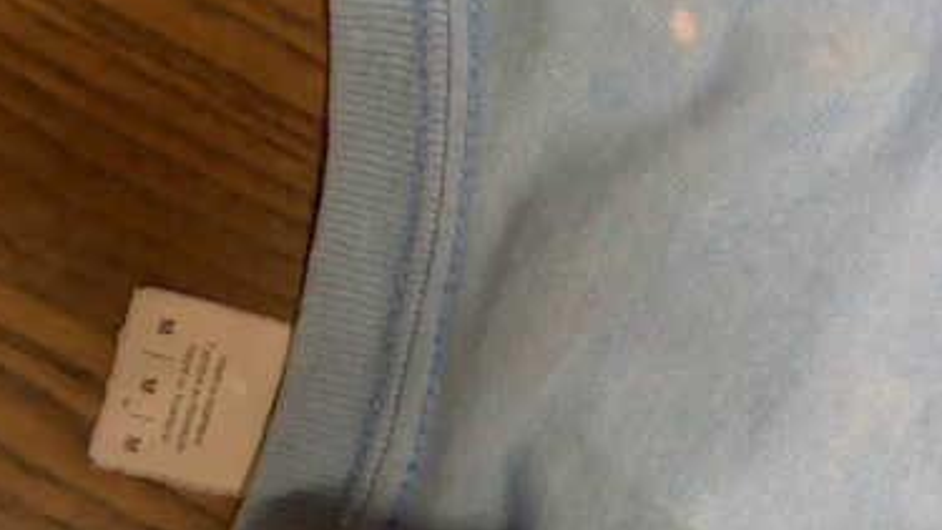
Q1. Any idea how wide the small white label at <202, 355> is?
[A] 22mm [B] 12mm
A1. A

Q2. Give the depth of the small white label at <202, 355> relative to the camera.
[A] 54mm [B] 118mm
A2. B

